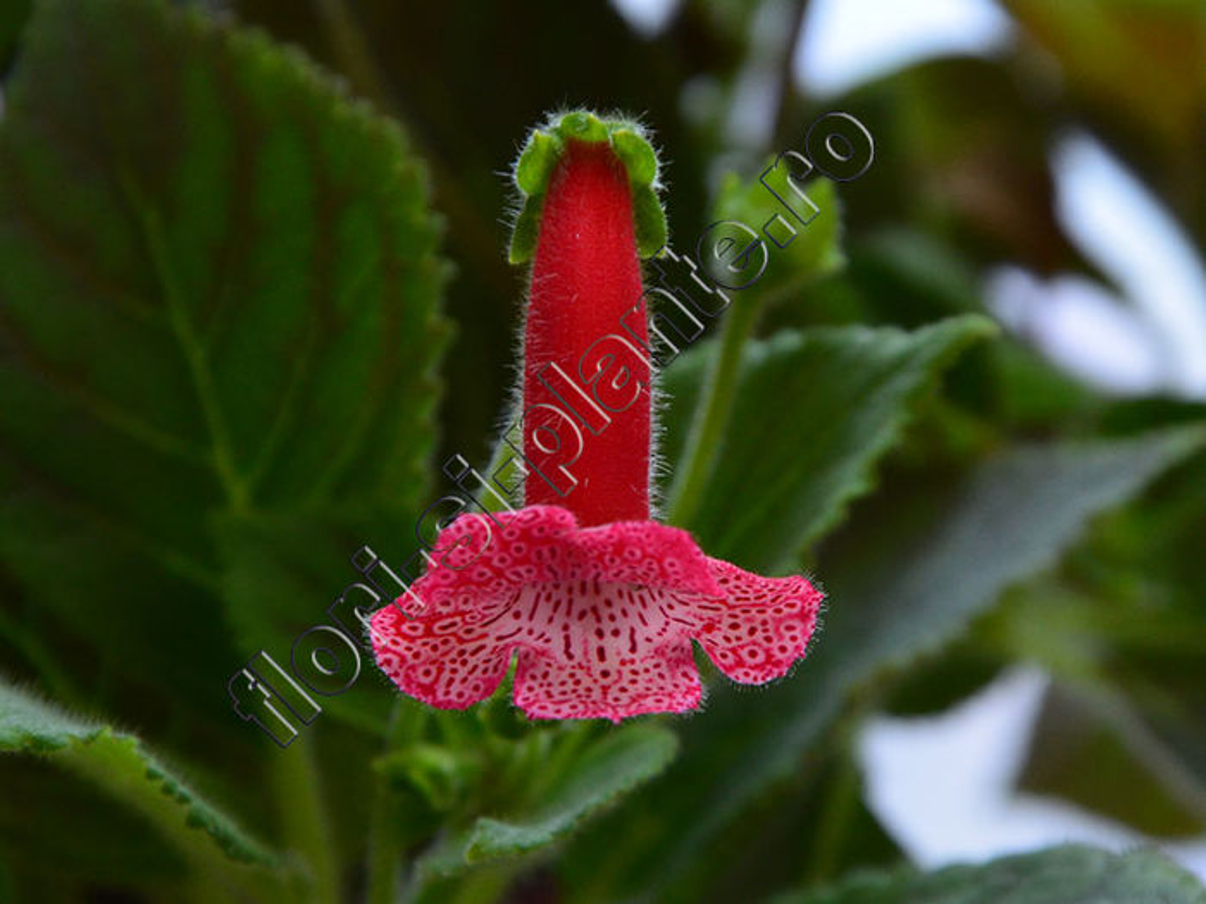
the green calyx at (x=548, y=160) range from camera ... 11.8 centimetres
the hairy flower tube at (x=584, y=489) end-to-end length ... 3.3 centimetres
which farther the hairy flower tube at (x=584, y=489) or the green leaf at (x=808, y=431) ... the green leaf
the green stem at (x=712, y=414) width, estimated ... 0.2 centimetres
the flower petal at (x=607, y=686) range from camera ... 11.2 centimetres
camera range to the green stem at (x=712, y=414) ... 13.4 centimetres
